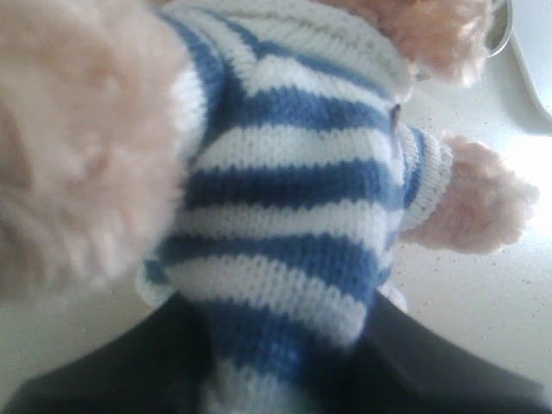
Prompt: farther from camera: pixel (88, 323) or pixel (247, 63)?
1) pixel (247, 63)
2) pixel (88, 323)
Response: 2

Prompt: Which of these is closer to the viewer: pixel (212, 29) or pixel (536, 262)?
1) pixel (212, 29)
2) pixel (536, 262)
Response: 1

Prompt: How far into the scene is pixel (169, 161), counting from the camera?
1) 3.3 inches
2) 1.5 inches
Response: 1

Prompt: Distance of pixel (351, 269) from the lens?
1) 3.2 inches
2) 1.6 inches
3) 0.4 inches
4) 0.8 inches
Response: 1

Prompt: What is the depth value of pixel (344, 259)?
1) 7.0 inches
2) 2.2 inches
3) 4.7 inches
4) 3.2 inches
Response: 4

